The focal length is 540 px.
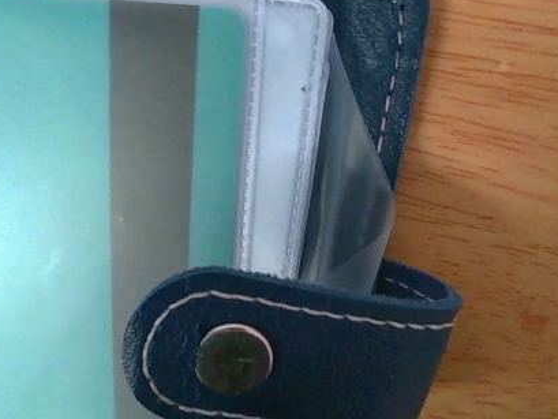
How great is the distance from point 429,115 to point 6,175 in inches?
2.49

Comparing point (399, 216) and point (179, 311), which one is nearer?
point (179, 311)

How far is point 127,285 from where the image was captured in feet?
0.274

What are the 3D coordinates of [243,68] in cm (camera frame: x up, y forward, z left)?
(1.9, 7.4, 0.5)

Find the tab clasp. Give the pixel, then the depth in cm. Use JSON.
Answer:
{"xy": [299, 352], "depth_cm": 6.4}

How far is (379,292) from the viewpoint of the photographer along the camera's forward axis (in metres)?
0.082

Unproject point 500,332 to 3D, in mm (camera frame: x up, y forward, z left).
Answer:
(-18, 82, -33)

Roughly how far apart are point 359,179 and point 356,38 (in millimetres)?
19

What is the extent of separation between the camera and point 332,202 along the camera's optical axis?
7.9 centimetres

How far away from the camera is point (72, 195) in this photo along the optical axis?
0.079m

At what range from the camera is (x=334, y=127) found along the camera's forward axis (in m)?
0.077

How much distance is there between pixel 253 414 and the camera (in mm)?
65

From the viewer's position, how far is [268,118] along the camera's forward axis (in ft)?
0.250

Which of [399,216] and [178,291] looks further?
[399,216]

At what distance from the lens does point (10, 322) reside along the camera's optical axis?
86 mm

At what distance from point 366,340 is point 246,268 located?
0.080ft

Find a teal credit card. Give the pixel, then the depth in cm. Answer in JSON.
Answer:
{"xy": [12, 168], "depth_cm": 7.8}
